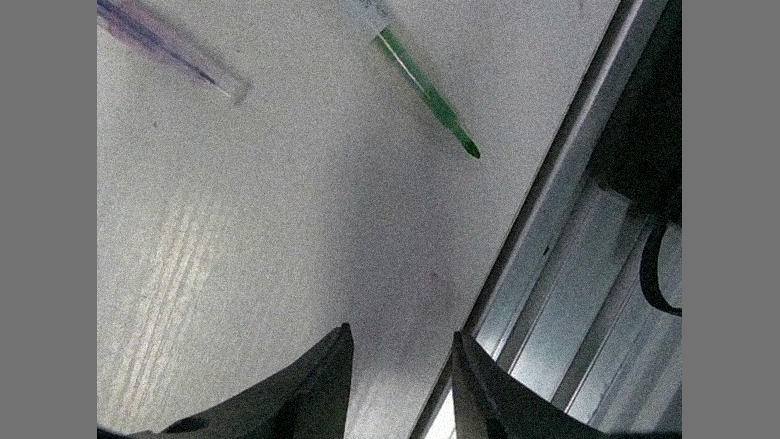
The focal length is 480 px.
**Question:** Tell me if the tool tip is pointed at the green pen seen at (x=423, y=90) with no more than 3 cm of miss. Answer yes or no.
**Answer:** no

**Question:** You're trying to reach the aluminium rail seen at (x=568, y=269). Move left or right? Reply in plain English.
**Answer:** That's right.

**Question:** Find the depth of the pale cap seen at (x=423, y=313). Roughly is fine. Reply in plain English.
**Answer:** Roughly 16 cm.

